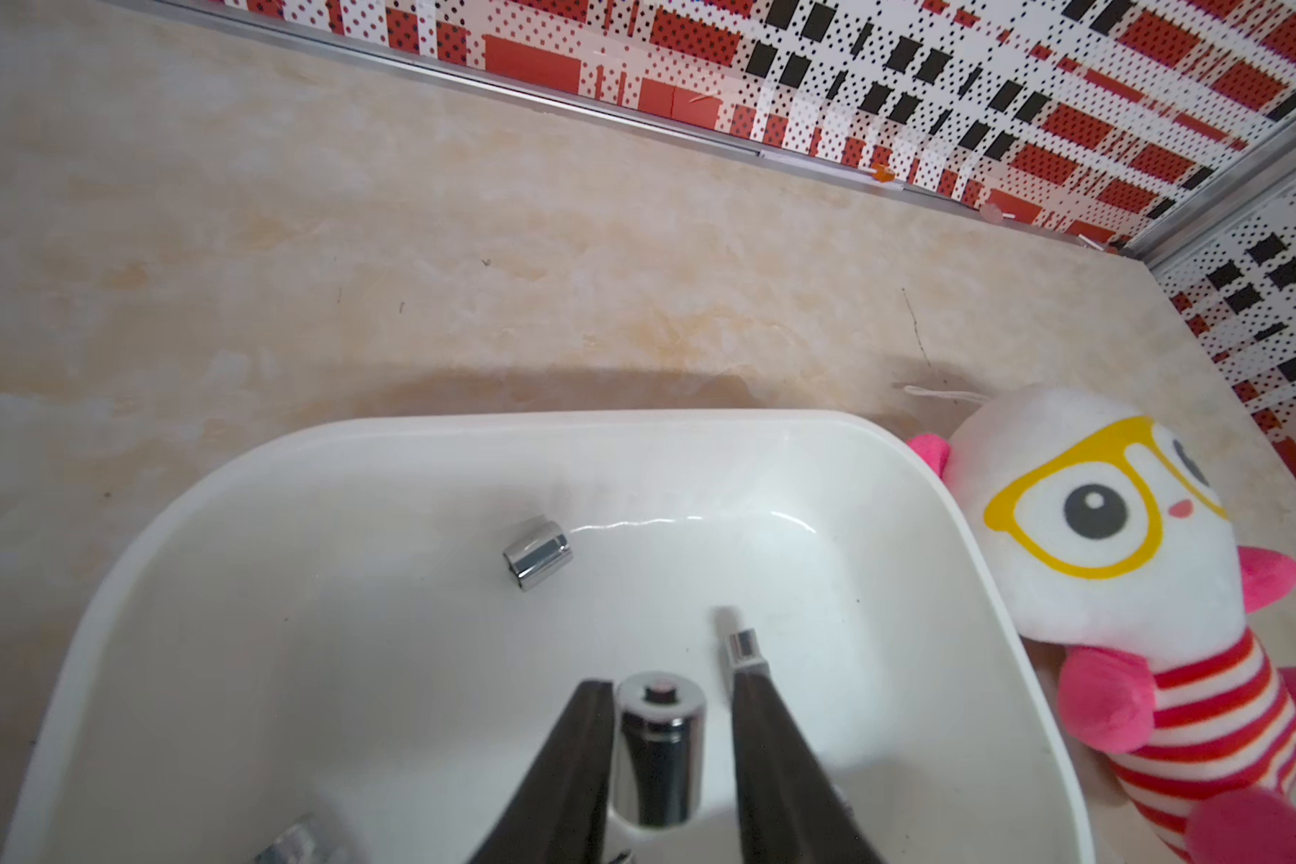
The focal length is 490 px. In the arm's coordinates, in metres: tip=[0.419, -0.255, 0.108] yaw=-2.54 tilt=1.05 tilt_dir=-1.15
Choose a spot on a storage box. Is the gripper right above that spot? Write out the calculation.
Storage box: pixel (497, 427)
Spot straight below the gripper: (670, 701)
Error right in the picture: about -0.044 m
Error up in the picture: about 0.068 m
Picture right, in the arm's axes = (cos(yaw), sin(yaw)) = (cos(-2.54), sin(-2.54)) = (-0.824, -0.566)
Picture up, in the arm's axes = (-sin(yaw), cos(yaw)) = (0.566, -0.824)
Move = error right * picture right + error up * picture up = -0.044 * (-0.824, -0.566) + 0.068 * (0.566, -0.824) = (0.075, -0.031) m
New position = tip + move = (0.419, -0.255) + (0.075, -0.031) = (0.494, -0.286) m
Length of the move = sqrt(0.075^2 + (-0.031)^2) = 0.081 m
Lined up (within 0.02 m)? 0.081 >= 0.02, so no
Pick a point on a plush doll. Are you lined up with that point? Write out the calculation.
Plush doll: pixel (1095, 523)
Spot straight below the gripper: (670, 701)
Error right in the picture: about 0.184 m
Error up in the picture: about 0.063 m
Picture right, in the arm's axes = (cos(yaw), sin(yaw)) = (cos(-2.54), sin(-2.54)) = (-0.824, -0.566)
Picture up, in the arm's axes = (-sin(yaw), cos(yaw)) = (0.566, -0.824)
Move = error right * picture right + error up * picture up = 0.184 * (-0.824, -0.566) + 0.063 * (0.566, -0.824) = (-0.116, -0.156) m
New position = tip + move = (0.419, -0.255) + (-0.116, -0.156) = (0.303, -0.411) m
Length of the move = sqrt((-0.116)^2 + (-0.156)^2) = 0.194 m
Lined up (within 0.02 m)? 0.194 >= 0.02, so no
